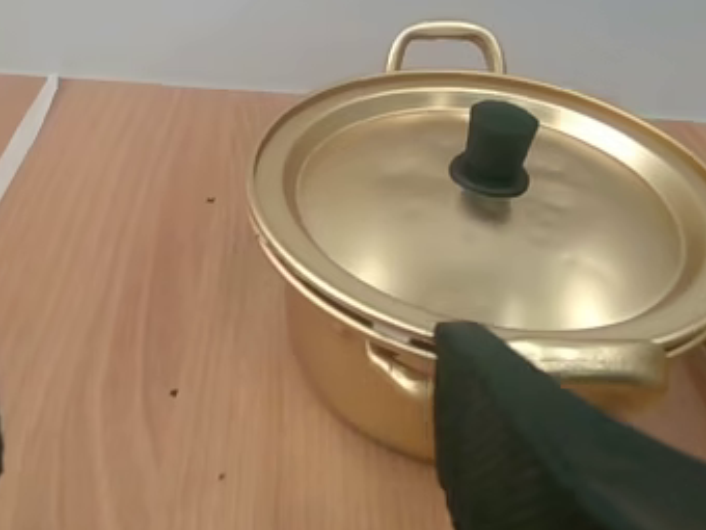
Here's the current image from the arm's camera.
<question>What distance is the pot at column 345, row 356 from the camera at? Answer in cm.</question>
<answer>26 centimeters</answer>
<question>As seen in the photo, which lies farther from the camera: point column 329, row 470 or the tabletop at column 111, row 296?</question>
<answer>the tabletop at column 111, row 296</answer>
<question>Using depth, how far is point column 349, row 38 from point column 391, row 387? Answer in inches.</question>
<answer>11 inches</answer>
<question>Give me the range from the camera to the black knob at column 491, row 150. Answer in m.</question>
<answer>0.27 meters</answer>
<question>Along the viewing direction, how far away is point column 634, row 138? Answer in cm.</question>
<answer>32 centimeters</answer>
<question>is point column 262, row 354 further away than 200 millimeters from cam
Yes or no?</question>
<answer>yes</answer>
